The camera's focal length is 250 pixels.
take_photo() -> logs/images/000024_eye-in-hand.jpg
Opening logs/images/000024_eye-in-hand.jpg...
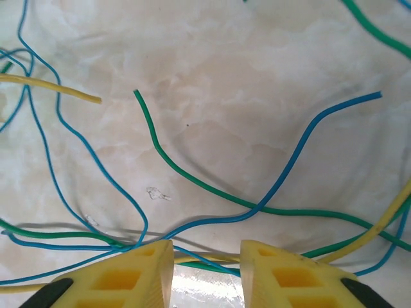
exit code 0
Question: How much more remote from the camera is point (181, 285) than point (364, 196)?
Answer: 1.0 inches.

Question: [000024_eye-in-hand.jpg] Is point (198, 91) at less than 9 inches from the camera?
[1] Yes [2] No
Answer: [1]

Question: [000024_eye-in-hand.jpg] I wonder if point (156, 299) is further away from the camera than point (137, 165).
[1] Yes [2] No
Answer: [2]

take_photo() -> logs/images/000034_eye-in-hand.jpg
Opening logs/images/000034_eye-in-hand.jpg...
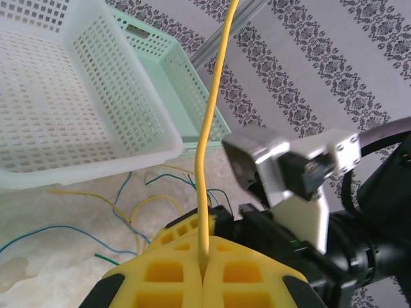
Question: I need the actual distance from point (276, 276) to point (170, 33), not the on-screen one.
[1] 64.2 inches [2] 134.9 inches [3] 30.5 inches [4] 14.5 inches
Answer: [3]

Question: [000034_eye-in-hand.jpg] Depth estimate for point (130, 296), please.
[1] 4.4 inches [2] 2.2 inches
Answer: [2]

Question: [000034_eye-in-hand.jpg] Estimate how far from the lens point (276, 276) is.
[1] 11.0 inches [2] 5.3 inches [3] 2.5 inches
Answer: [3]

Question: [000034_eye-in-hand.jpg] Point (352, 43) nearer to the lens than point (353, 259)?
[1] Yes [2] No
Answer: [2]

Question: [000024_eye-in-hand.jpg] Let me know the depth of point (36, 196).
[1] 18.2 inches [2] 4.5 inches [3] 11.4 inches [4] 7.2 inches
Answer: [4]

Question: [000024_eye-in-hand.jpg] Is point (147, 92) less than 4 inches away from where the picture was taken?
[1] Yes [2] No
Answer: [2]

